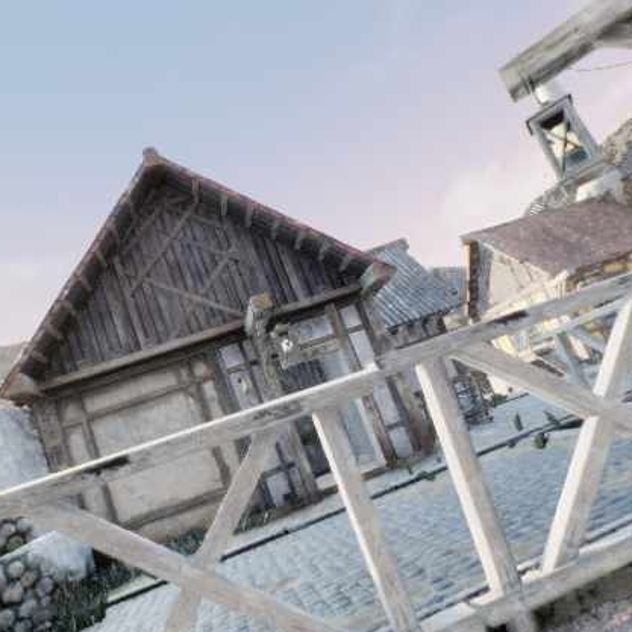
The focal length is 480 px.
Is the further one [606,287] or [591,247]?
[591,247]

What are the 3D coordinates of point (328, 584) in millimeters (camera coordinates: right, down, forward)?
(76, 1857, 3214)

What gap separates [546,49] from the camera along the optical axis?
3.71 metres

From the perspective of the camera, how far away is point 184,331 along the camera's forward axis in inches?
301

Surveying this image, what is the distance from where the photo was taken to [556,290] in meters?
16.2

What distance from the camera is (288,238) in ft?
27.1

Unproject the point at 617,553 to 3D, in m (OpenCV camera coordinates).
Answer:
(1.13, 0.91, 1.87)

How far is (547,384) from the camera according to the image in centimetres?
204

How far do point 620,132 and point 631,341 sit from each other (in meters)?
24.7

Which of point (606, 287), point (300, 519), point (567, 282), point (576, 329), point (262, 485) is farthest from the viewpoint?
point (567, 282)

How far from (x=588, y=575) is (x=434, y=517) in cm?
233

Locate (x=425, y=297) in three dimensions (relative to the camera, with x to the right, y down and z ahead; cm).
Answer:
(309, -48, 1451)

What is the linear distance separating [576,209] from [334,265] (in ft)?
49.6

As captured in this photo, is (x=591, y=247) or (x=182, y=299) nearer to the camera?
(x=182, y=299)

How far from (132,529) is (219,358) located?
293 centimetres

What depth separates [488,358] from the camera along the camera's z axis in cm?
203

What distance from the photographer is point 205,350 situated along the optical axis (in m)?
7.82

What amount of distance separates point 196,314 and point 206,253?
107cm

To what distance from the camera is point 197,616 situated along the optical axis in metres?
3.49

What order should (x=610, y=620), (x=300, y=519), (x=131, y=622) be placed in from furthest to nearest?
(x=300, y=519), (x=131, y=622), (x=610, y=620)

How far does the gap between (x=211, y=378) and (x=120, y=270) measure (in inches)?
89.7

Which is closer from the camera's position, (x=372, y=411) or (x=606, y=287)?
(x=606, y=287)

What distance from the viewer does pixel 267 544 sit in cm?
533
